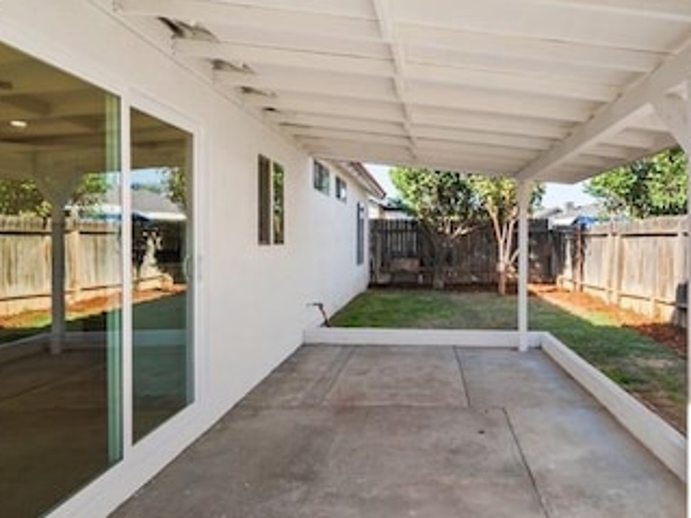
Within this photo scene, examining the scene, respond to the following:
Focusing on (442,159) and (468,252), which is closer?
(442,159)

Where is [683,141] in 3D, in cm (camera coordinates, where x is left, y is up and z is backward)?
(-178, 61, -279)

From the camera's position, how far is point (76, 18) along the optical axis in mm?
3180

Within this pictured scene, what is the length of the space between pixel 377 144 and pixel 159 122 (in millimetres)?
3713

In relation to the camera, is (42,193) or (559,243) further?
(559,243)

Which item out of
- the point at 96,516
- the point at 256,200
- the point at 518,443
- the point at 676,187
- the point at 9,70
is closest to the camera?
the point at 9,70

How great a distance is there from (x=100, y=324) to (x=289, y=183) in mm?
4311

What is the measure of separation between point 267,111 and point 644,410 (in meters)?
4.62

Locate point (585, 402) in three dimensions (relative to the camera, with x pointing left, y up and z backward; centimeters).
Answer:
(-232, -136, -538)

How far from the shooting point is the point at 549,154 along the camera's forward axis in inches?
238

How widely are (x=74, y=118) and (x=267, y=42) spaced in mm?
1262

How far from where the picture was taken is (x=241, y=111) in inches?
226

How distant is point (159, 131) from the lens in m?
4.17

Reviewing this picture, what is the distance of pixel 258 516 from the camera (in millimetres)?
3511

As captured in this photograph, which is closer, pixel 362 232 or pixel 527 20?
pixel 527 20

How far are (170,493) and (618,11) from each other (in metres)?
3.72

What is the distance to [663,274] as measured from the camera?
9623mm

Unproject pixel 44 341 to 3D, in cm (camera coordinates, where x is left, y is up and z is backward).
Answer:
(148, -40, -327)

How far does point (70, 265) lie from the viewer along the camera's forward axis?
337 cm

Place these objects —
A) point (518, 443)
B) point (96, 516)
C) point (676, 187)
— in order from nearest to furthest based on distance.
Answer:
1. point (96, 516)
2. point (518, 443)
3. point (676, 187)

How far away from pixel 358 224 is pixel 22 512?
39.5ft

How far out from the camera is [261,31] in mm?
3666

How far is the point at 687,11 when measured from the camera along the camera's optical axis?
238 centimetres
